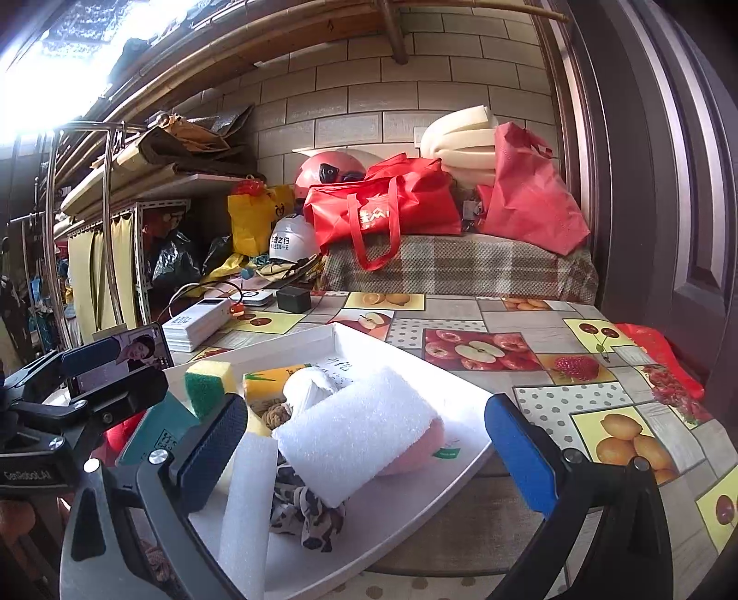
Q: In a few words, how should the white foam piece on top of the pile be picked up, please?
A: Grip it lightly by its edges.
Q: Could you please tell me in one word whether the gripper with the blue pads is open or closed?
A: Open
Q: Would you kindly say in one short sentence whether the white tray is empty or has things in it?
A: The white tray has several items in it.
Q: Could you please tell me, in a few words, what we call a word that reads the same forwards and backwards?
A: It's called a palindrome.
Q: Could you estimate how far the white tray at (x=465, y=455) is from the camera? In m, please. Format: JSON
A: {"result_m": 0.20}
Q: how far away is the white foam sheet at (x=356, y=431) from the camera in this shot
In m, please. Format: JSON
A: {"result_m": 0.15}
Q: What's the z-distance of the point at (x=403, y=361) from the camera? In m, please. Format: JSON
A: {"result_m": 0.28}
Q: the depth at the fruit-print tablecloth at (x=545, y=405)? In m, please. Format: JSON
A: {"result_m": 0.24}
